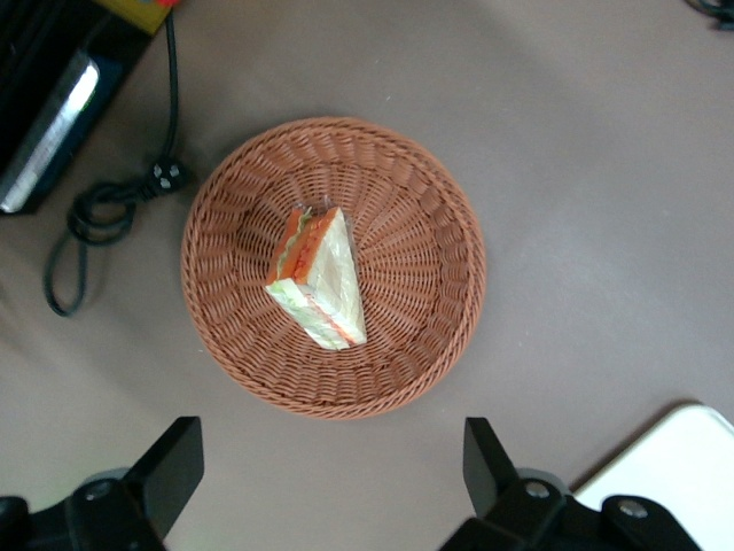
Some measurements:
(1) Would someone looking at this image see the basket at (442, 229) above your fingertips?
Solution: yes
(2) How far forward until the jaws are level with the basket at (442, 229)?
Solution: 28.3 centimeters
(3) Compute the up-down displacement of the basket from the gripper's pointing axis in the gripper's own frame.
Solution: up 5.7 centimeters
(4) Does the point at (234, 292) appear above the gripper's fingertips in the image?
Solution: yes
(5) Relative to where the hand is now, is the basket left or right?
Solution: right
